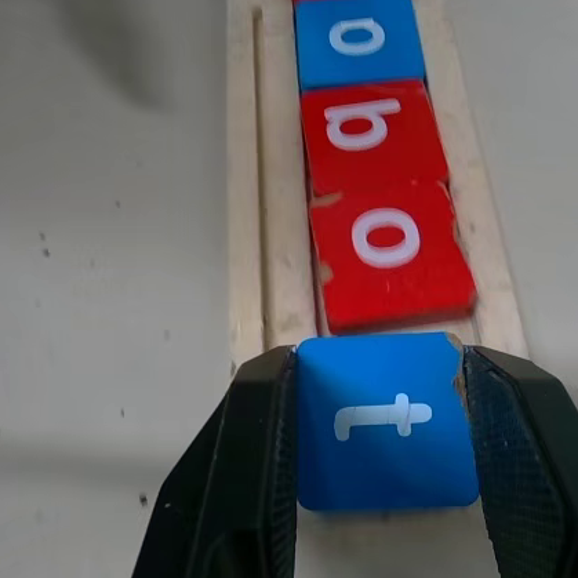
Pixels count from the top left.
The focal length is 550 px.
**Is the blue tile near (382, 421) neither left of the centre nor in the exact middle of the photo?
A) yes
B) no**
A

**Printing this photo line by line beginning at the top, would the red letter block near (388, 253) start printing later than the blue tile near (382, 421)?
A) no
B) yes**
A

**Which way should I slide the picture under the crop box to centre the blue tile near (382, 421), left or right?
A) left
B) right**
A

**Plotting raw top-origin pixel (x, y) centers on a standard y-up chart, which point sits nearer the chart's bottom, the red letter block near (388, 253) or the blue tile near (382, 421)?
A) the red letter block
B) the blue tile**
A

